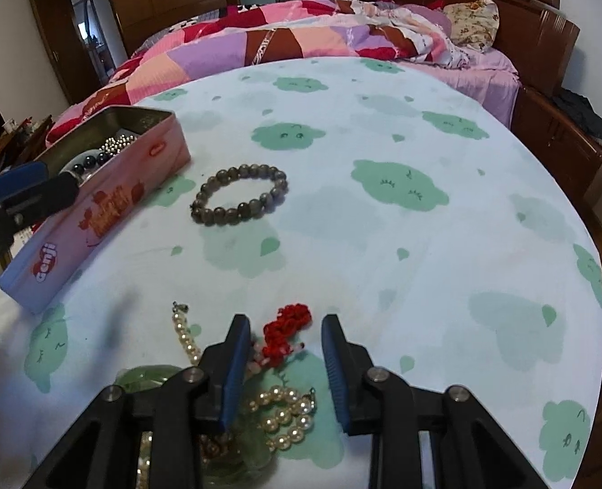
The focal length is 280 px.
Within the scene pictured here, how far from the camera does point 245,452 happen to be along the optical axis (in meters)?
0.082

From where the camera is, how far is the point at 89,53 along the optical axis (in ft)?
7.410

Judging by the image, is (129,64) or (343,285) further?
(129,64)

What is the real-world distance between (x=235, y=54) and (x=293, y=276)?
0.815m

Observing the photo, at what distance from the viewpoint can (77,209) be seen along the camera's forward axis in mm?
142

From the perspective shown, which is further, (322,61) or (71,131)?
(322,61)

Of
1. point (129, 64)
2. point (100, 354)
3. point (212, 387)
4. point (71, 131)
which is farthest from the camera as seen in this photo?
point (129, 64)

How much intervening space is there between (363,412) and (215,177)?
18.0 centimetres

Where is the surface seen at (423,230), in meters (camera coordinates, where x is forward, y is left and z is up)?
(0.155, -0.074, 0.009)

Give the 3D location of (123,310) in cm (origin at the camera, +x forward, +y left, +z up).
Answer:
(13.4, 10.4, -3.8)

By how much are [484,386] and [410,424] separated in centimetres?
7.5

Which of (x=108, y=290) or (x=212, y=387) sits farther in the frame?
(x=108, y=290)

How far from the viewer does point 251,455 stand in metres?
0.082

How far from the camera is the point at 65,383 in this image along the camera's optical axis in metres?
0.100

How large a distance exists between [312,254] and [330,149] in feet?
0.330

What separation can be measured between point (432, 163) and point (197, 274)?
0.185 meters

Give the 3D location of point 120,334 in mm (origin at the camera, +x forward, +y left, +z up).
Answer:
(125, 101, -50)

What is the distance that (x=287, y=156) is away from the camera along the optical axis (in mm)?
208

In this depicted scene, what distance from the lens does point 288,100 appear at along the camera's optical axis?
0.887 feet

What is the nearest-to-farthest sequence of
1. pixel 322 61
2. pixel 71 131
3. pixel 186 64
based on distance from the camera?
pixel 71 131, pixel 322 61, pixel 186 64

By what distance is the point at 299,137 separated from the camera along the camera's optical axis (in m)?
0.223

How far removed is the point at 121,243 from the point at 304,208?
13.2cm

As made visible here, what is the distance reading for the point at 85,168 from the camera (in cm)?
18.8
